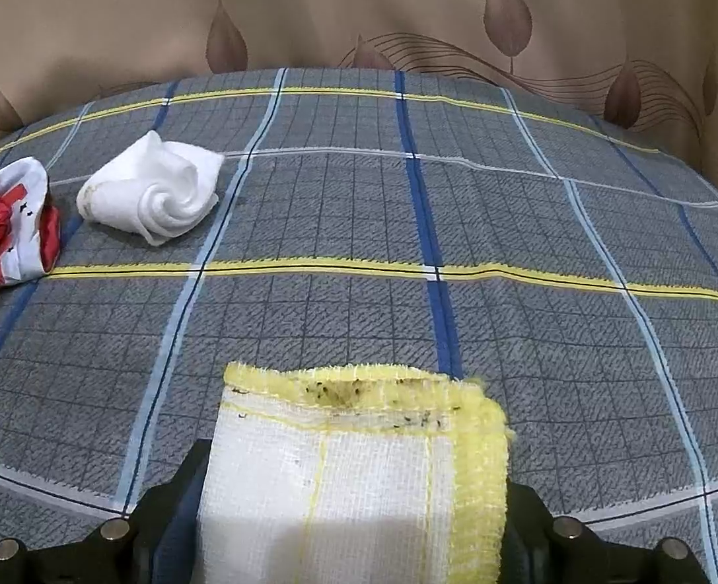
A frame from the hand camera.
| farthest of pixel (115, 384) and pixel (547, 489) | pixel (115, 384) |
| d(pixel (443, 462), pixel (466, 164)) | 21 cm |
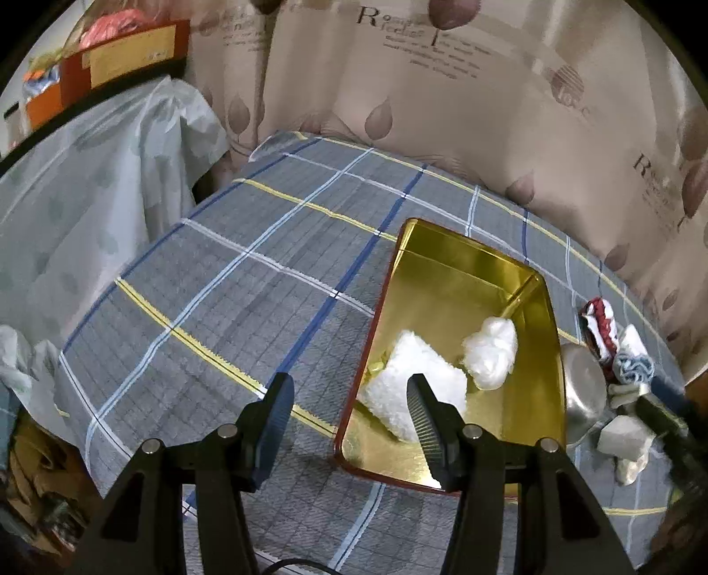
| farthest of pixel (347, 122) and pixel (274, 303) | pixel (347, 122) |
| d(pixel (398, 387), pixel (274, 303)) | 13 cm |
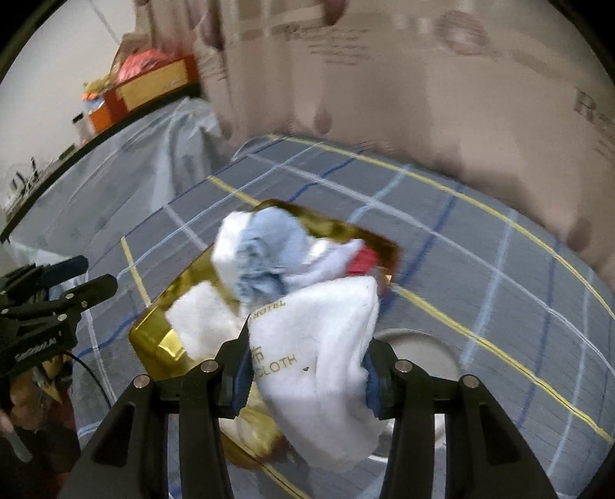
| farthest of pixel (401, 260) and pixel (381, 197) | pixel (381, 197) |
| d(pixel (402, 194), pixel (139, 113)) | 81 cm |
